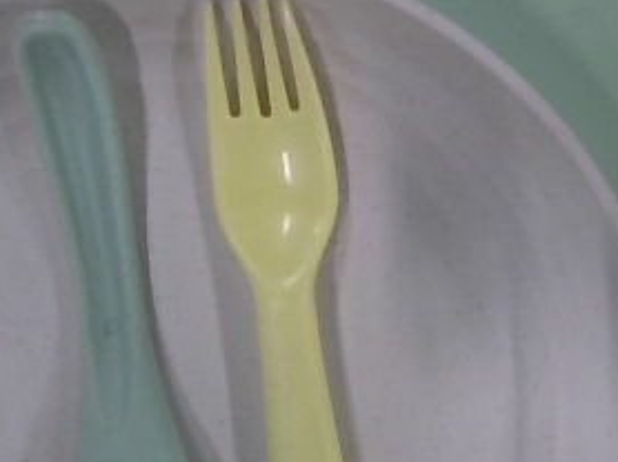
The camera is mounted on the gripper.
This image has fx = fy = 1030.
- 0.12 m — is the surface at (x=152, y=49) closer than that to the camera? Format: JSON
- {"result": false}
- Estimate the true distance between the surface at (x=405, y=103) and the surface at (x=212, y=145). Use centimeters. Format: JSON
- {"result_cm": 4.0}
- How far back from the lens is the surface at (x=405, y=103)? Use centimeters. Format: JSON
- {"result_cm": 20.6}
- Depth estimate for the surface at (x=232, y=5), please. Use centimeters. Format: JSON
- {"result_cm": 19.7}
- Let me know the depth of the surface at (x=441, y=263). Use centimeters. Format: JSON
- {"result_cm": 21.6}
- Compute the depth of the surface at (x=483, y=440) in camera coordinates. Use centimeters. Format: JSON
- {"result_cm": 22.3}
